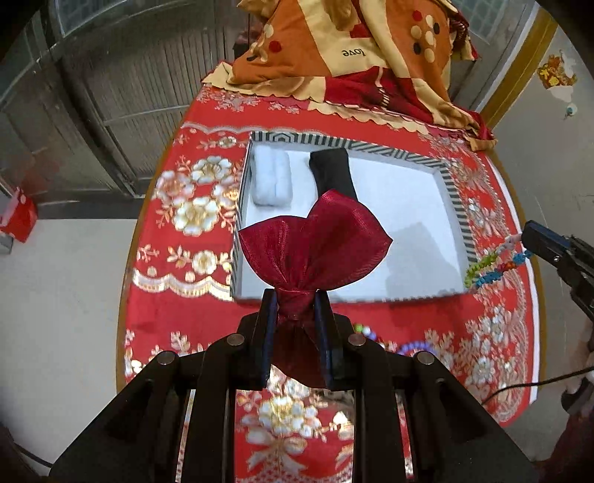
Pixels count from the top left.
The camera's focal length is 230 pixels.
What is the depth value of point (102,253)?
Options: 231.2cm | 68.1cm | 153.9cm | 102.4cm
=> 102.4cm
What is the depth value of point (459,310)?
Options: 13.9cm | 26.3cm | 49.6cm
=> 26.3cm
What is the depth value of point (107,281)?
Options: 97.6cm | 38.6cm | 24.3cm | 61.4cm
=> 97.6cm
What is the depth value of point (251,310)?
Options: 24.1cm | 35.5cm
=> 24.1cm
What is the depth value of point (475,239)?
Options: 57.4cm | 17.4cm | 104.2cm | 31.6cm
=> 31.6cm
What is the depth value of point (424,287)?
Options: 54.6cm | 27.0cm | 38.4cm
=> 27.0cm
